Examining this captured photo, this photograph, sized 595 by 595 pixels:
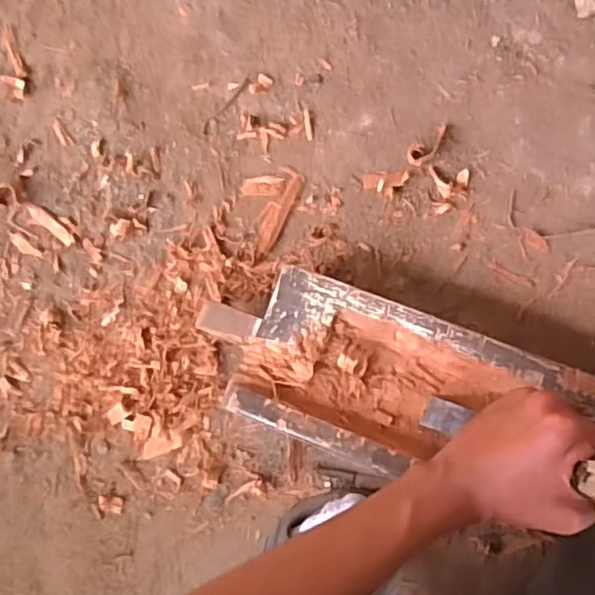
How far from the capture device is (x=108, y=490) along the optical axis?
1.965 feet

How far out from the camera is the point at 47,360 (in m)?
0.626

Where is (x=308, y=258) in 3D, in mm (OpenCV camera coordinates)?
(11, -35, 589)

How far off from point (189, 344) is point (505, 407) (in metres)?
0.303

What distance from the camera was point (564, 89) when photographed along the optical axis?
22.07 inches

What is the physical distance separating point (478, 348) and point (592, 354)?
12.1 cm

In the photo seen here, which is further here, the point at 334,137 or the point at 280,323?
the point at 334,137

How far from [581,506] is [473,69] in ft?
1.294

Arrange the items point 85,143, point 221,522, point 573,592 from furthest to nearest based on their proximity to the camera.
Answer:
point 85,143, point 221,522, point 573,592

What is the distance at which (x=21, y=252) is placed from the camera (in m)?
0.638

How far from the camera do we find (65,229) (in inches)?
24.86

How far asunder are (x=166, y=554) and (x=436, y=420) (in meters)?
0.287

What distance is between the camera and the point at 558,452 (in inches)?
14.95

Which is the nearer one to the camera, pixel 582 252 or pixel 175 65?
pixel 582 252

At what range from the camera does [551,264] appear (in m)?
0.541

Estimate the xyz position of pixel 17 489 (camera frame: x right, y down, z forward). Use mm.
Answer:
(-269, 187, 620)

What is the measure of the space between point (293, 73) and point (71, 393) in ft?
1.212

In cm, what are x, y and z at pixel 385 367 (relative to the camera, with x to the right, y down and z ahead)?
(7.6, 6.0, 53.3)

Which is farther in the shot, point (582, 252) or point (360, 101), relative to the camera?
point (360, 101)

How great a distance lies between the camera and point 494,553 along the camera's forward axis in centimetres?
52.4

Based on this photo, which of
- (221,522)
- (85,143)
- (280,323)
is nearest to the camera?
(280,323)

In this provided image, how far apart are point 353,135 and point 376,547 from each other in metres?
0.374

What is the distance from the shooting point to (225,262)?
1.968 feet
